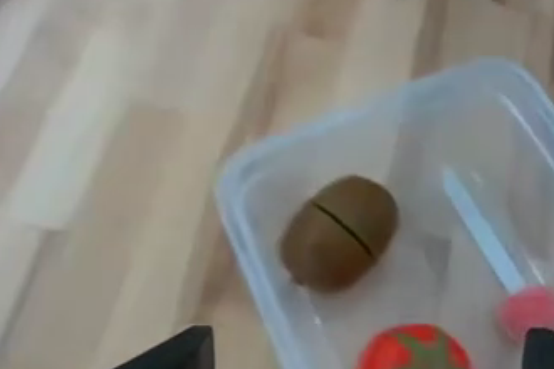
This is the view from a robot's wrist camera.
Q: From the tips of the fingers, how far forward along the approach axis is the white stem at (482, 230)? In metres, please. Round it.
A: 0.20 metres
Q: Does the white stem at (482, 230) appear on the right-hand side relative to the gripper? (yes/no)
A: Yes
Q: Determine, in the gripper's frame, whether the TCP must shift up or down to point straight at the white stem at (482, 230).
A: Down
